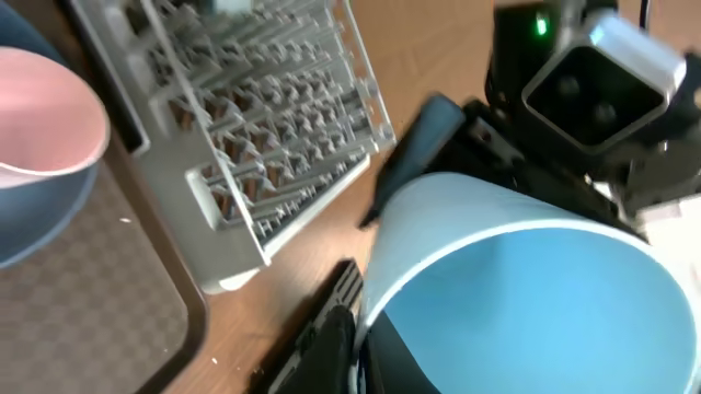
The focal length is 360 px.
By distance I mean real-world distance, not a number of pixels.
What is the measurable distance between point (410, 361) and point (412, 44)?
83.6cm

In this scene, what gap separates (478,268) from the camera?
0.147m

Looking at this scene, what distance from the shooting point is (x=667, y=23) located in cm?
64.3

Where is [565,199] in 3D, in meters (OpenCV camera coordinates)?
(0.100, 0.001, 0.166)

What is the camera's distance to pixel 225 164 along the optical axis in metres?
0.315

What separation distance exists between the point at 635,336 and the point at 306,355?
0.287 ft

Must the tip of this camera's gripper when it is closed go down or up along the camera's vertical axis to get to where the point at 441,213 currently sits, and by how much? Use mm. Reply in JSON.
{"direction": "up", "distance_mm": 29}

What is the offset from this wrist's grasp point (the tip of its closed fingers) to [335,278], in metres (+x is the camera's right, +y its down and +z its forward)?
(-0.030, 0.108, 0.527)

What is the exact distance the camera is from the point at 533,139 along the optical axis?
0.177 metres

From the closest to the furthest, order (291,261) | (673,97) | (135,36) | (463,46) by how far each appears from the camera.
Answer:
(673,97), (135,36), (291,261), (463,46)

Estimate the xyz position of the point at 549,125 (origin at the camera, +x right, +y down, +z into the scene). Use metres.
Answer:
(0.092, -0.034, 0.166)

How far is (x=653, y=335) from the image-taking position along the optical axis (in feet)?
0.290

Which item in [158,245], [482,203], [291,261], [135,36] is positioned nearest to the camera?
[482,203]

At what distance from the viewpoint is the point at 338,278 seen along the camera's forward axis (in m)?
0.613

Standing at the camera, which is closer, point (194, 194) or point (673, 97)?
point (673, 97)

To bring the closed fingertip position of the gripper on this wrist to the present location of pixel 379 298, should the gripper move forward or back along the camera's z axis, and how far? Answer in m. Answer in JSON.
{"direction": "back", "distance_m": 0.019}

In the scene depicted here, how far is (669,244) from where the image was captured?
23.5 cm

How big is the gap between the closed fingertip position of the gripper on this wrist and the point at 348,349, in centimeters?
2.2

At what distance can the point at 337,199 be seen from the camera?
68.8 cm

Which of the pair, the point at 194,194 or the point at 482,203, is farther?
the point at 194,194

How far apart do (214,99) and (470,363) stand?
417 mm

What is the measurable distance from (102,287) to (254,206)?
7.51 inches

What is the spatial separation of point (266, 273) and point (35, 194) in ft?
0.892

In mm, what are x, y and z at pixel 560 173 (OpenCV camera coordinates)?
(102, -12, 174)

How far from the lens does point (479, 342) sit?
130 millimetres

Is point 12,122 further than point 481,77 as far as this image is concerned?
No

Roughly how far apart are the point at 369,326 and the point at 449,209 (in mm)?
39
